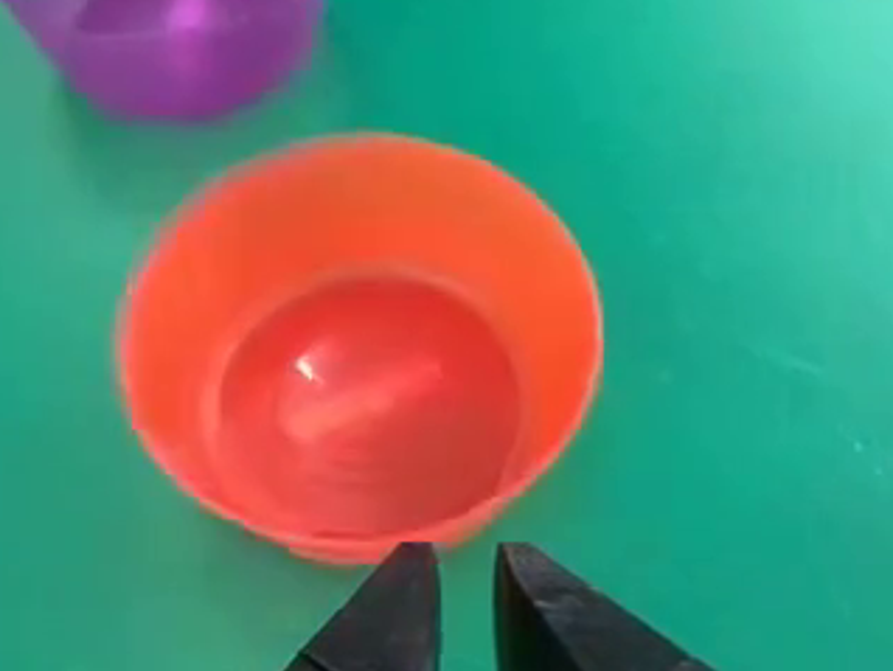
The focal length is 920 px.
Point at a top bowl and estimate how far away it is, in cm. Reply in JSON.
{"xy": [360, 338], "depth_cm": 25.2}
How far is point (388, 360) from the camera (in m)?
0.249
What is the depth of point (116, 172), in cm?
30.5
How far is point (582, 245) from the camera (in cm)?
27.5
